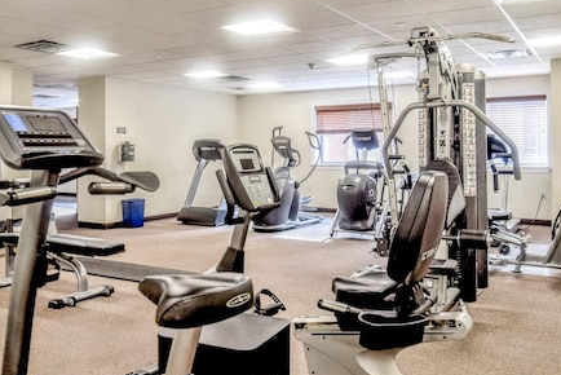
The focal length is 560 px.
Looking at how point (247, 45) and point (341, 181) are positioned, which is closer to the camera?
point (247, 45)

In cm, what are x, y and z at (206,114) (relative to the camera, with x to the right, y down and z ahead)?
(-145, -142, 1077)

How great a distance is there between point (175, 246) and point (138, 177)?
539 cm

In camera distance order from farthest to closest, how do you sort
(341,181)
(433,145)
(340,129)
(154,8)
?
(340,129)
(341,181)
(154,8)
(433,145)

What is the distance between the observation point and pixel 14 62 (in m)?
7.18

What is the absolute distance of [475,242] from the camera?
3243mm

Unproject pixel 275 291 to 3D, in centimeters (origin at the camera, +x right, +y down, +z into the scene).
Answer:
(-4, 88, 472)

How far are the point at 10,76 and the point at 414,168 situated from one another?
704cm

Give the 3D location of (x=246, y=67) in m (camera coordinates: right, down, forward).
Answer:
(-0.50, -1.73, 8.03)

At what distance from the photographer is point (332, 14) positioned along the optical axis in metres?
5.10

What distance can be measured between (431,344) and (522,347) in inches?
21.6

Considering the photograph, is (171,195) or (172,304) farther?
(171,195)

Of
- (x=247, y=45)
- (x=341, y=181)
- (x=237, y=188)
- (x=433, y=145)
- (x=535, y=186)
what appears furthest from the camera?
(x=535, y=186)

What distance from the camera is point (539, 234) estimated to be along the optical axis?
8087 mm

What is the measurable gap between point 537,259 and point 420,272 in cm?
418

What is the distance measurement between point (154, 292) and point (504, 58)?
7.36 m

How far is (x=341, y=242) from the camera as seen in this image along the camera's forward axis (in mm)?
7280

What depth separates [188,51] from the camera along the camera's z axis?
6693 mm

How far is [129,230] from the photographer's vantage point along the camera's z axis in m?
8.30

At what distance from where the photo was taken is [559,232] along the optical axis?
5.49 m

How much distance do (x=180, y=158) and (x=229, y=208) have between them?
739 cm

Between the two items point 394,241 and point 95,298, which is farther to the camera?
point 95,298

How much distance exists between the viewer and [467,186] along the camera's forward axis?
4280 millimetres
